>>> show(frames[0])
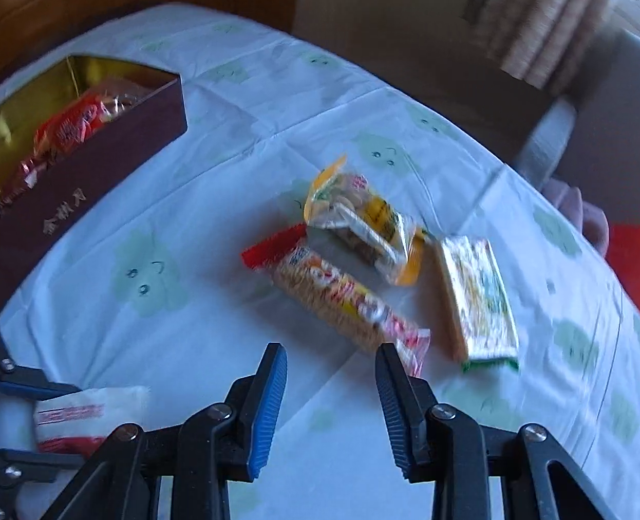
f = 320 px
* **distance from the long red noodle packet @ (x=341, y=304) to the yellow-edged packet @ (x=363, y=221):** 4.8 centimeters.
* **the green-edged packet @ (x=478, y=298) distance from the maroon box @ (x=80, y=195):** 28.4 centimeters.
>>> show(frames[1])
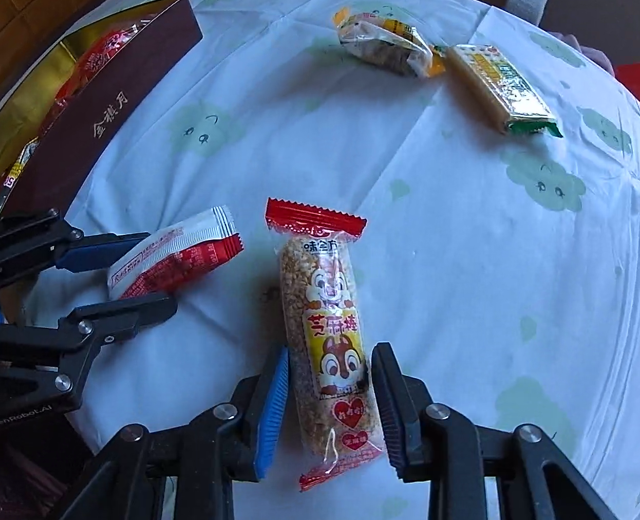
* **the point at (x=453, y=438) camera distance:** 6.4 centimeters.
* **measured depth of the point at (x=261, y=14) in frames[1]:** 24.8 centimeters.
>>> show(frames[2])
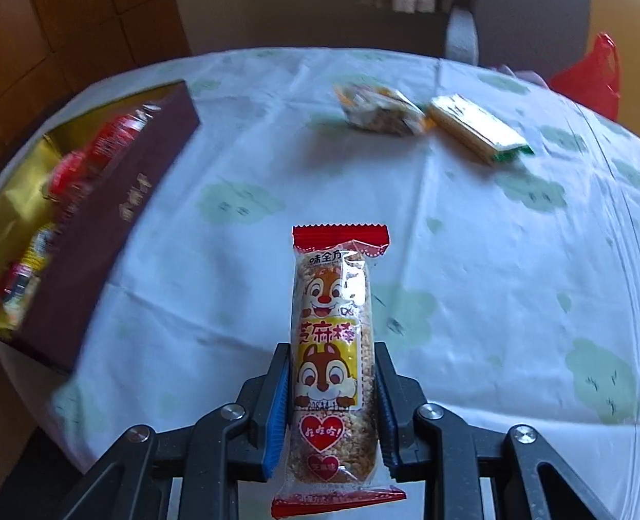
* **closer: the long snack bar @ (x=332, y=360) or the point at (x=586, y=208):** The long snack bar @ (x=332, y=360).
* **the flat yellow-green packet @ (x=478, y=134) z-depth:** 22.3 centimeters.
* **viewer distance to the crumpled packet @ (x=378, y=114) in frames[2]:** 23.3 centimeters.
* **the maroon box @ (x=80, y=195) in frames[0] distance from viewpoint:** 17.6 centimeters.
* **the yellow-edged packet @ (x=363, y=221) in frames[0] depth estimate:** 17.7 centimeters.
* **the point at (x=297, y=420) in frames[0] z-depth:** 15.0 centimeters.
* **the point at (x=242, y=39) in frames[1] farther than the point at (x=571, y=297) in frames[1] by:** 9.8 centimeters.
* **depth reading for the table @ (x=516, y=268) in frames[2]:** 17.0 centimeters.
